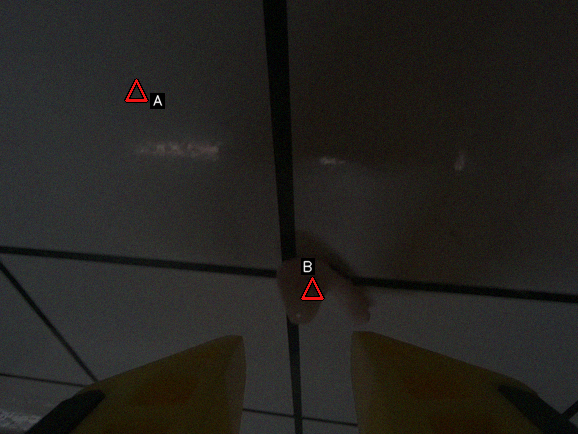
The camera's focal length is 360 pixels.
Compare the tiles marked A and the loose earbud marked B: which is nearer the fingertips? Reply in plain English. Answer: The nearer one: the loose earbud.
